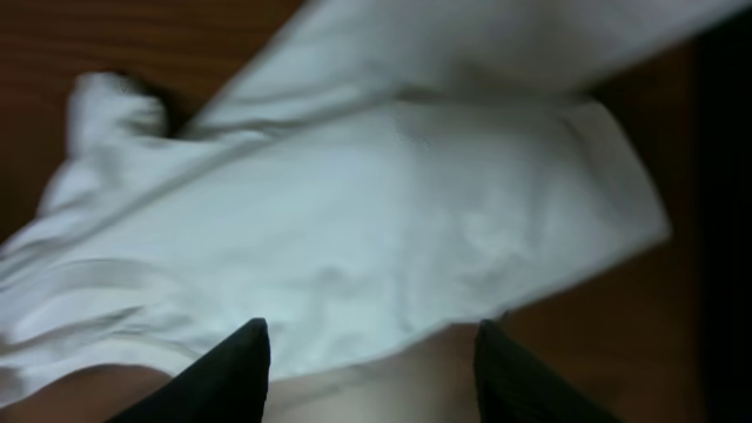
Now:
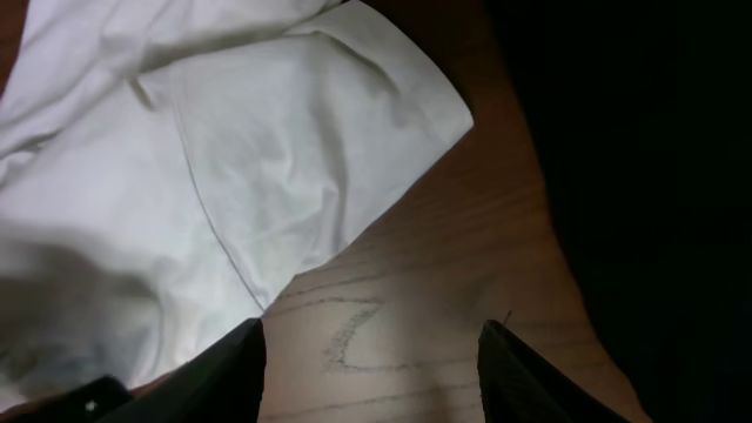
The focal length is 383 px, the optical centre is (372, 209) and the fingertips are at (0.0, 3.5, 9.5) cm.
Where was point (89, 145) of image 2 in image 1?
[330, 147]
